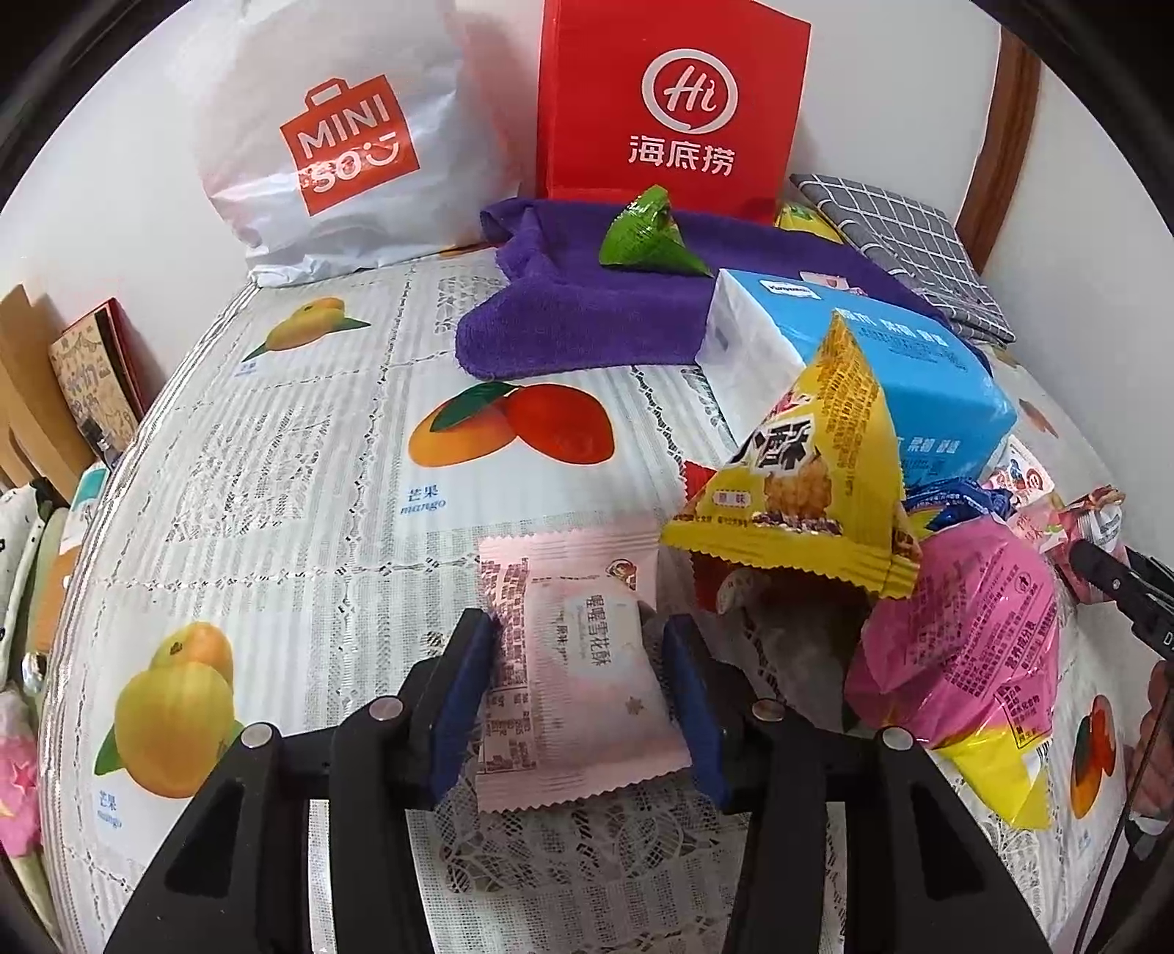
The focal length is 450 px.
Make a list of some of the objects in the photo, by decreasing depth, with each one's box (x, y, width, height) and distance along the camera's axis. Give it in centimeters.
green snack bag: [599, 185, 113, 92]; 26.2 cm
purple towel: [456, 198, 492, 181]; 18.4 cm
blue tissue pack: [697, 269, 320, 219]; 14.1 cm
pink snack packet: [475, 517, 215, 294]; 10.0 cm
pink yellow snack bag: [661, 313, 258, 284]; 8.5 cm

